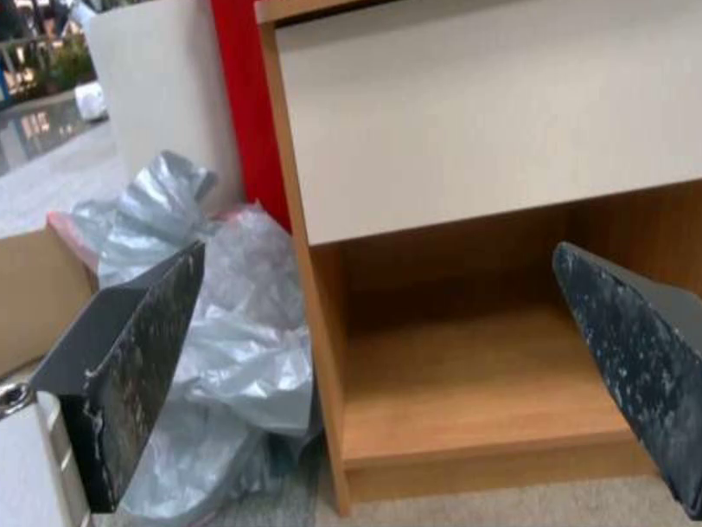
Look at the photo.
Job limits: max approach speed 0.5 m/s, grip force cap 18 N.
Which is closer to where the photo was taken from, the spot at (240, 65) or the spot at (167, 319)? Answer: the spot at (167, 319)
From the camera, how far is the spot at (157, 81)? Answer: roughly 853 millimetres
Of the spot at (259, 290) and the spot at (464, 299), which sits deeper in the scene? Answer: the spot at (464, 299)
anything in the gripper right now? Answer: No, it's empty
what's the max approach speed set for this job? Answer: 0.5 m/s
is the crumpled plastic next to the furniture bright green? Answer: No, it's silvery grey
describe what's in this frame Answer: A wooden cabinet with a pale front panel and an open, empty compartment stands beside crumpled silvery plastic bags, with two dark gripper fingers in the foreground.
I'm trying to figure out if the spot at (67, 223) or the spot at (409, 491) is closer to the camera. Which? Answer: the spot at (409, 491)
